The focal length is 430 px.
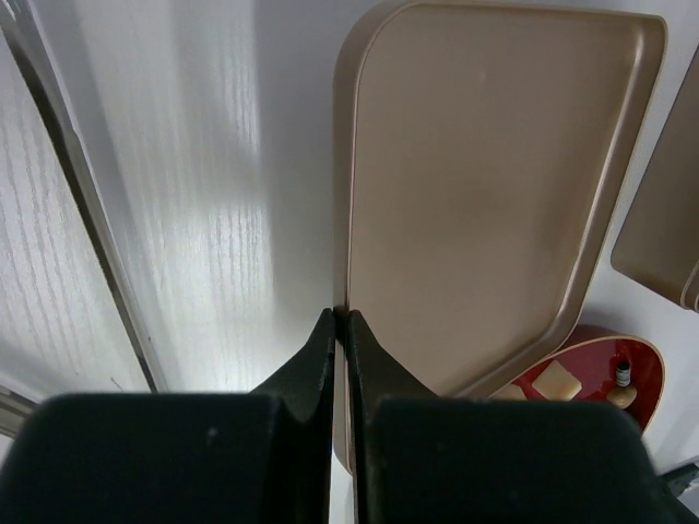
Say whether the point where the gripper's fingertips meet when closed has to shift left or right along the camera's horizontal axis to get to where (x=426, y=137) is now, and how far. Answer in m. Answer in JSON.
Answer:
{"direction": "right", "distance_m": 0.031}

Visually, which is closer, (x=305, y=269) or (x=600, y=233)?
(x=305, y=269)

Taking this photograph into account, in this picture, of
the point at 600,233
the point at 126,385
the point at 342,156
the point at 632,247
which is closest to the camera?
the point at 342,156

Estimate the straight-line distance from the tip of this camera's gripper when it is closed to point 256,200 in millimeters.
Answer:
71

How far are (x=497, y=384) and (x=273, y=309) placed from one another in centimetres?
13.9

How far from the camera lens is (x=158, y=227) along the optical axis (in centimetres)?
17.7

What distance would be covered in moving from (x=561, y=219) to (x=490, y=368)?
0.312 feet

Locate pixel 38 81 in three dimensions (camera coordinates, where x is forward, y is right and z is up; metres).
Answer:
(0.140, -0.103, 0.060)

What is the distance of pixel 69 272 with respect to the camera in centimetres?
17.2

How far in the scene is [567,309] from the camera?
0.275m

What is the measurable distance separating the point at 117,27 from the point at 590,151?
0.721 feet

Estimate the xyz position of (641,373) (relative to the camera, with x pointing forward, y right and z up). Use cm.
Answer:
(39.2, 26.9, -10.1)

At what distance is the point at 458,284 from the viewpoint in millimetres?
203

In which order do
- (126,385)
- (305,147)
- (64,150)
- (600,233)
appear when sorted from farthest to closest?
(600,233) > (126,385) > (305,147) > (64,150)

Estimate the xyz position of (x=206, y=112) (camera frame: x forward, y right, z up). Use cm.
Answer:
(16.4, -5.5, 5.8)

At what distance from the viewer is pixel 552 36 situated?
0.172 m

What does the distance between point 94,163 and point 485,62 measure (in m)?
0.149

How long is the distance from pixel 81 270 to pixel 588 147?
0.806 feet

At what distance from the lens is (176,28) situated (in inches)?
5.79

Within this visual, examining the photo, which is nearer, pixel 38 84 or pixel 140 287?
pixel 38 84

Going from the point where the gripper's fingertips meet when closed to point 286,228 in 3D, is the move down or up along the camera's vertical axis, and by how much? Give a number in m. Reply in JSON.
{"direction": "up", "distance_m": 0.035}

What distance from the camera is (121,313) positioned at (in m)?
0.189

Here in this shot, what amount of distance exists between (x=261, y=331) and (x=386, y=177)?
11.3cm

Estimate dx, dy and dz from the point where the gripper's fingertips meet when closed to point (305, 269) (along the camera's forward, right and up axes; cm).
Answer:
(6.5, -1.9, 1.6)

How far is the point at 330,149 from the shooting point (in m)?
0.189

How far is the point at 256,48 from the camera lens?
16.0cm
